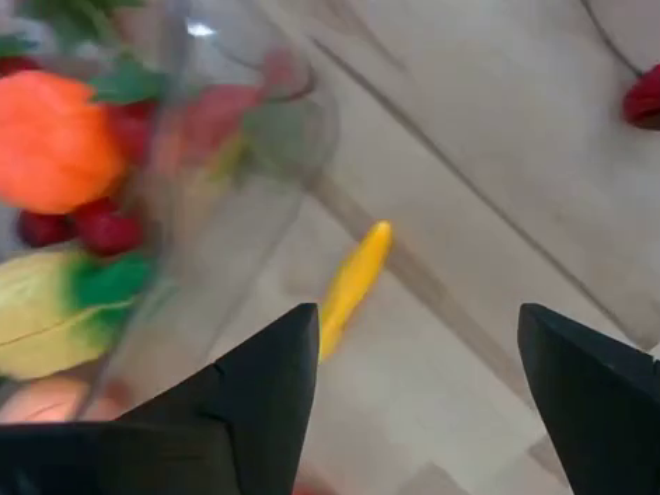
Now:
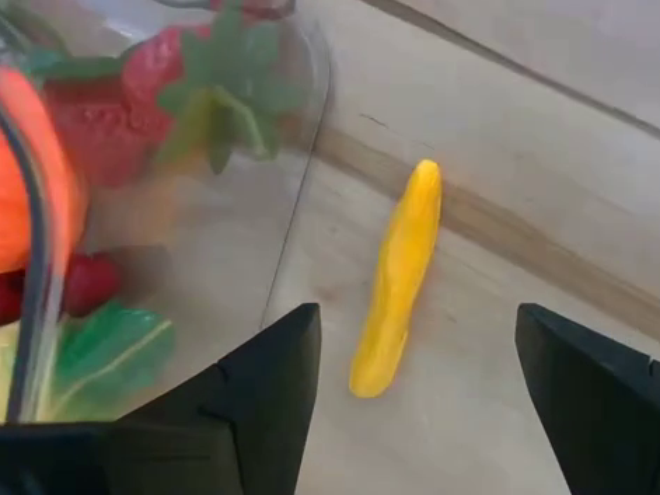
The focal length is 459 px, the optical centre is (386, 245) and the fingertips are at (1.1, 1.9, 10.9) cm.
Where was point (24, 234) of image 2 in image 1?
[82, 193]
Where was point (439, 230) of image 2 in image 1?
[380, 270]
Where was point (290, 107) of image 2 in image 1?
[301, 152]
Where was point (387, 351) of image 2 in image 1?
[326, 339]
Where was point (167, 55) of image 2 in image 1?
[229, 107]
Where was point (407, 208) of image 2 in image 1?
[362, 250]
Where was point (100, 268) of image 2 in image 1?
[124, 225]
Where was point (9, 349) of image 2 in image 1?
[57, 272]
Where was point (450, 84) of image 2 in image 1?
[413, 172]
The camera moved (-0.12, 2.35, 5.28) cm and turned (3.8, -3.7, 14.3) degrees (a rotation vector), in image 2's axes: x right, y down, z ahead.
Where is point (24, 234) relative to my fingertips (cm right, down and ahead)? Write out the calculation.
In image 1: (82, 193)
Lens distortion: small
Without the rotation = (82, 193) rotated by (-3.8, 3.7, -14.3) degrees = (123, 295)
Shift in x = 123 - 24 = 99 px
Pixels from centre = 123 - 386 = -263 px
Depth = (focal length · move right - pixels from centre · move ahead) / shift = (459 · (-0.12) - (-263) · 5.28) / 99 = (-55.08 - (-1388.64)) / 99 = 1333.56 / 99 = 13.5 cm
Right of the camera = (x - centre x) · depth / focal length = (24 - 386) · 13.5 / 459 = -10.6 cm
Down from the camera = (y - centre y) · depth / focal length = (234 - 245) · 13.5 / 459 = -0.3 cm
Offset = (right, down, depth) - fingertips = (-10.6, -0.3, 13.5) - (1.1, 1.9, 10.9) = (-11.7, -2.2, 2.6) cm
Between the fingers? no
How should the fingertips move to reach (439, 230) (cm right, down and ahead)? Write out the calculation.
In image 1: (380, 270)
Lens distortion: small
Without the rotation = (380, 270) rotated by (-3.8, 3.7, -14.3) degrees = (420, 297)
Shift in y = 297 - 230 = 67 px
Pixels from centre = 297 - 245 = 52 px
Depth = (focal length · move down - pixels from centre · move ahead) / shift = (459 · 2.35 - 52 · 5.28) / 67 = (1078.65 - 274.56) / 67 = 804.09 / 67 = 12.0 cm
Right of the camera = (x - centre x) · depth / focal length = (439 - 386) · 12.0 / 459 = 1.4 cm
Down from the camera = (y - centre y) · depth / focal length = (230 - 245) · 12.0 / 459 = -0.4 cm
Offset = (right, down, depth) - fingertips = (1.4, -0.4, 12.0) - (1.1, 1.9, 10.9) = (0.3, -2.3, 1.1) cm
Between the fingers? no
